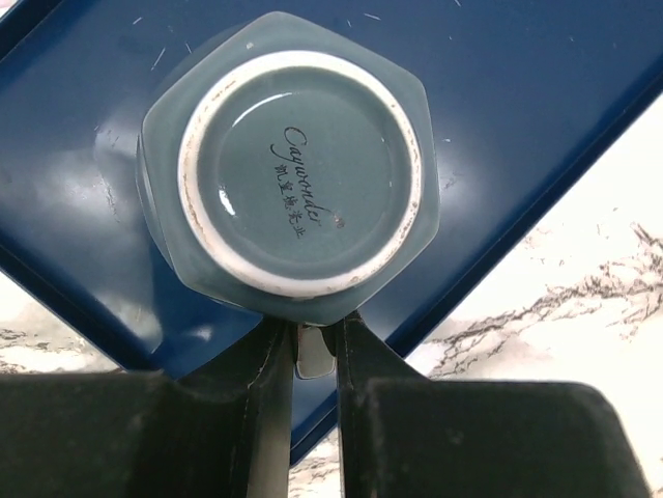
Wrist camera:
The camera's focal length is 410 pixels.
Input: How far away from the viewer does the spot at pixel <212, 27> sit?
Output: Around 17.1 centimeters.
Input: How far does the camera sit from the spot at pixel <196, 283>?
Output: 8.6 centimeters from the camera.
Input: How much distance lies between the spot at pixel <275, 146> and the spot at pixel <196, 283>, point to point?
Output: 3.3 centimeters or so.
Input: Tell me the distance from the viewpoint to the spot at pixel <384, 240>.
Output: It's 7.9 centimeters away.
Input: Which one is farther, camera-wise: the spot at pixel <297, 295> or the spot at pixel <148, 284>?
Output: That would be the spot at pixel <148, 284>.
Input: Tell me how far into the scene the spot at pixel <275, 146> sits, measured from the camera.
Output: Estimated at 7.5 centimeters.
